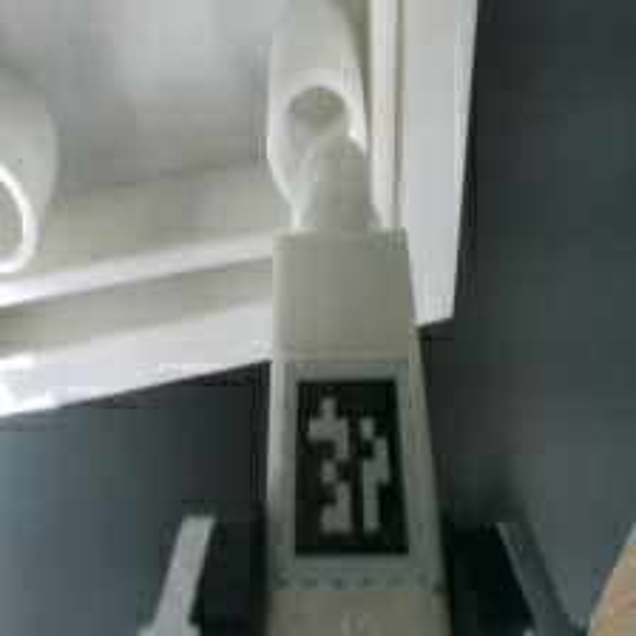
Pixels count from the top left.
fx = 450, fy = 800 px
The surface at column 154, row 129 vs the surface at column 390, row 330: is the first one farther from the camera? Answer in JSON.
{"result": true}
The surface at column 580, row 149 vs the surface at column 103, row 44: is the first one farther from the camera? Answer in JSON.
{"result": true}
The surface at column 478, row 66 vs the surface at column 546, row 188: is the first one farther from the camera? Answer in JSON.
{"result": false}
Please give distance of the surface at column 546, row 188 from the surface at column 478, row 66. Give it in mm. Answer in JSON.
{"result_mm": 53}
Quick one: depth of the surface at column 535, row 418, in mm? Answer in JSON.
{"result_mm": 276}
I'm wondering how far the surface at column 154, row 129 is from the surface at column 390, row 330. Give it in mm. Answer in JSON.
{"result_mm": 122}
